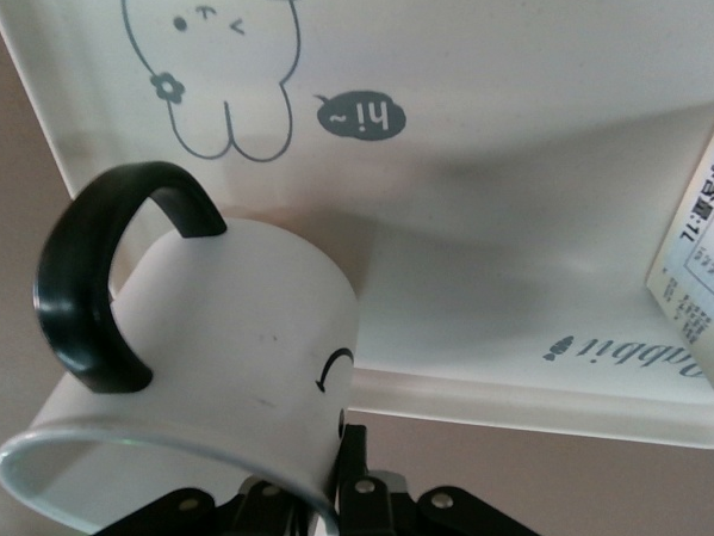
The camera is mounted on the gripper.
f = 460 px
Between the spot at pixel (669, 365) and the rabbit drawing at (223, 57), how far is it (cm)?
21

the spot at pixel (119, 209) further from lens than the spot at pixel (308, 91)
no

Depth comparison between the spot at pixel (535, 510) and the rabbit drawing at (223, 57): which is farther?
spot at pixel (535, 510)

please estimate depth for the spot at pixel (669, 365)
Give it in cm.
20

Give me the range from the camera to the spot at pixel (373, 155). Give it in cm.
16

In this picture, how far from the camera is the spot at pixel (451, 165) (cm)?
15

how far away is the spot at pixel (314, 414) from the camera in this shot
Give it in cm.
12

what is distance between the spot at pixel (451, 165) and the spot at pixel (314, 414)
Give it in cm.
9

